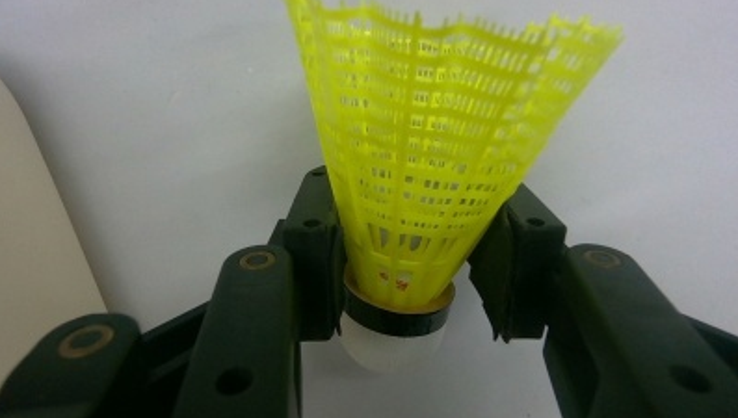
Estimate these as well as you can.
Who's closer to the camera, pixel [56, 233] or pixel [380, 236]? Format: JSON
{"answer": "pixel [380, 236]"}

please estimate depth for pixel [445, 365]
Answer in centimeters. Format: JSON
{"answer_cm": 11.7}

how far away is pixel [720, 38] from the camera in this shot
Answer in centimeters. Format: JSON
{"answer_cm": 10.7}

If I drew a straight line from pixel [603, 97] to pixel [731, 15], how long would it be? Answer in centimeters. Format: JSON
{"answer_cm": 3.9}

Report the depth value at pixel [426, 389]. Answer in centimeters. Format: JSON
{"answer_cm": 11.8}

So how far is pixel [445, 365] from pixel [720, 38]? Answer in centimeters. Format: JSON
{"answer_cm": 11.8}

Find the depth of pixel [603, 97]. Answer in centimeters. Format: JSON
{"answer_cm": 10.9}

